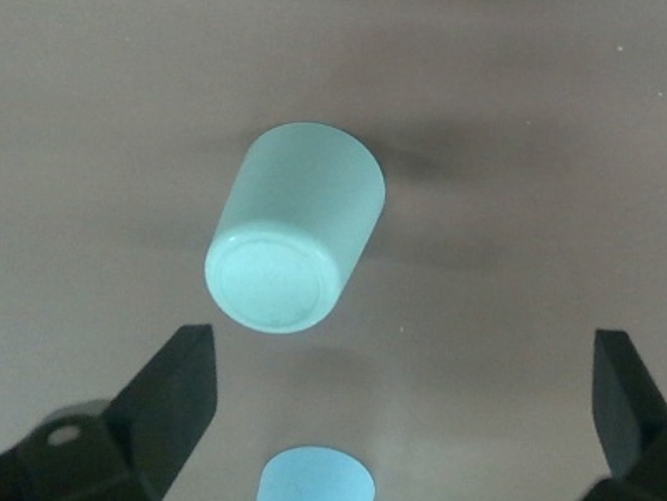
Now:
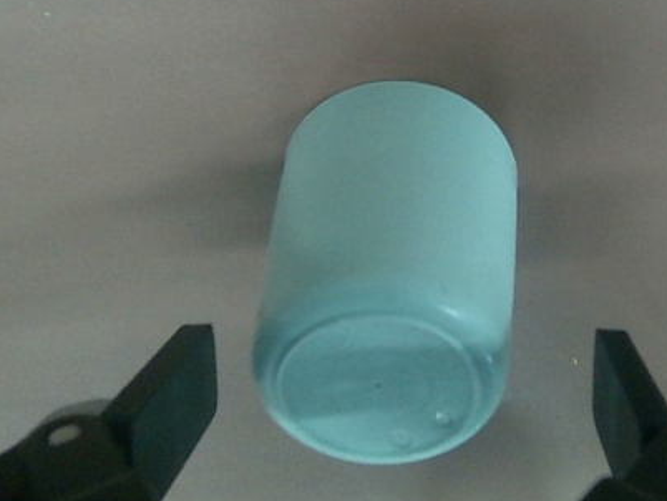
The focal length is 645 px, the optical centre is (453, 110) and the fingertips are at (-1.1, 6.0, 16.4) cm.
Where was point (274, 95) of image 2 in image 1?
[249, 112]
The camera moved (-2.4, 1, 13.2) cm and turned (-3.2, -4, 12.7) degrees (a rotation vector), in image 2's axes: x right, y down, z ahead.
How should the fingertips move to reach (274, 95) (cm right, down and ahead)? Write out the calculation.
Same point in image 1: (249, 112)
Lens distortion: small
Without the rotation = (249, 112) rotated by (3.2, 4, -12.7) degrees = (299, 116)
Shift in x = 299 − 274 = 25 px
Pixels from centre = 299 − 453 = -154 px
Depth = (focal length × move right − pixels from centre × move ahead) ÷ shift = (645 × (-2.4) − (-154) × 13.2) ÷ 25 = (-1548 − (-2032.8)) ÷ 25 = 484.8 ÷ 25 = 19.4 cm
Right of the camera = (x − centre x) × depth ÷ focal length = (274 − 453) × 19.4 ÷ 645 = -5.4 cm
Down from the camera = (y − centre y) × depth ÷ focal length = (95 − 110) × 19.4 ÷ 645 = -0.5 cm
Offset = (right, down, depth) − fingertips = (-5.4, -0.5, 19.4) − (-1.1, 6.0, 16.4) = (-4.3, -6.5, 3.0) cm
Is that point where the fingertips would close? no
